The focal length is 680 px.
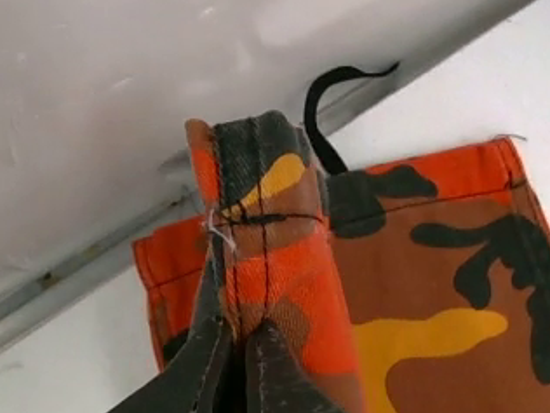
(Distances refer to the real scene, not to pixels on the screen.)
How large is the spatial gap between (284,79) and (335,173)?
4.8 cm

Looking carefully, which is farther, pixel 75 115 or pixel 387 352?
pixel 387 352

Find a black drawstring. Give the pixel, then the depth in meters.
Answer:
[314,108], 0.317 meters

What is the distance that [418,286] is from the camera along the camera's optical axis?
30.2 cm

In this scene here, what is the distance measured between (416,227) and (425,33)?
3.82 inches

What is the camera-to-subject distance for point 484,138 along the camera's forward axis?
1.043ft

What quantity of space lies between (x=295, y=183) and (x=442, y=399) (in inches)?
7.31

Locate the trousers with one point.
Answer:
(453,300)

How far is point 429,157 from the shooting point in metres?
0.313

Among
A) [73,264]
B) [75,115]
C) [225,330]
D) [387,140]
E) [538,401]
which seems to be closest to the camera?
[225,330]

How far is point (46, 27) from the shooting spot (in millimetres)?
189

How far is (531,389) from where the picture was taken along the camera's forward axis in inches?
11.39

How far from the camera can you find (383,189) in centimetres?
31.1

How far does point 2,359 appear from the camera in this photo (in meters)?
0.316

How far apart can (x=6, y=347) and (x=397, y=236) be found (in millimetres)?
191

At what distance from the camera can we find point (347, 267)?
30.5 cm

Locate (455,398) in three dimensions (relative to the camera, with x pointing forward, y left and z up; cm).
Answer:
(29.0, -7.8, -8.3)

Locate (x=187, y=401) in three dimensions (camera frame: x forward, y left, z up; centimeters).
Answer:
(9.4, 1.2, -2.7)

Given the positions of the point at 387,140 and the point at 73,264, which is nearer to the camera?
the point at 387,140
